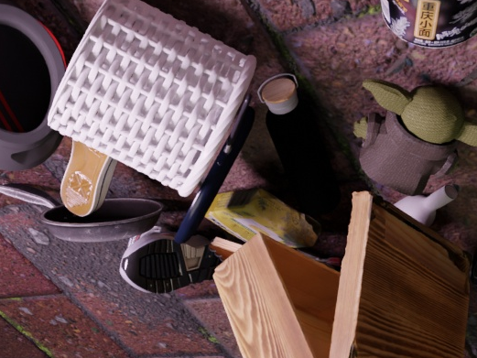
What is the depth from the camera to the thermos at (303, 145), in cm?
109.4
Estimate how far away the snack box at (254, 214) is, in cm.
121.7
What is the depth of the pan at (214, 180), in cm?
100.9
